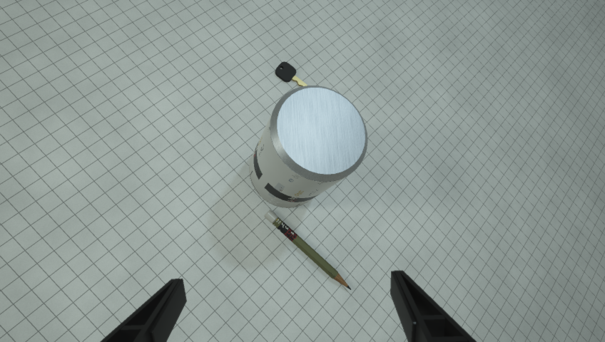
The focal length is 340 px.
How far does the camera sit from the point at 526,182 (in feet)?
1.42

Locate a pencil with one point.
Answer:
(304, 247)

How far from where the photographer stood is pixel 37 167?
282mm

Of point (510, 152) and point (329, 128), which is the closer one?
point (329, 128)

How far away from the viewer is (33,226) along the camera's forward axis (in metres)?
0.27

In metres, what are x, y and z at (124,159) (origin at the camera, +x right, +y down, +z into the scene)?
(-0.157, -0.010, 0.303)

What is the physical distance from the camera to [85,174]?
291 mm

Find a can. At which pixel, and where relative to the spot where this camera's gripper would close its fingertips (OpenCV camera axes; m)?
(307,146), offset (0.009, -0.059, 0.111)

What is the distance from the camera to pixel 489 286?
0.37 metres

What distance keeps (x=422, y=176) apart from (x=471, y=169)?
0.07 meters

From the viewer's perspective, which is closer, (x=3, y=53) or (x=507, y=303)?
(x=3, y=53)

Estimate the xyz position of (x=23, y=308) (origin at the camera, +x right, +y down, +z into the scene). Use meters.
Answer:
(-0.206, 0.102, 0.254)

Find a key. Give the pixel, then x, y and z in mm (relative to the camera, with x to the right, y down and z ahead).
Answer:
(288, 73), at (-15, -105, 372)

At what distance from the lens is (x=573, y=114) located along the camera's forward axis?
49.5 cm

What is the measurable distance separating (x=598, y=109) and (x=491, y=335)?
1.289ft

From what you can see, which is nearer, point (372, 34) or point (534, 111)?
point (372, 34)

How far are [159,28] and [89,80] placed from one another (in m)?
0.09

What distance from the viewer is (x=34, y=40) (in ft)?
1.02

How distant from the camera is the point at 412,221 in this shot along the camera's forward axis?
369mm

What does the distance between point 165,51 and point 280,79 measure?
0.12 metres
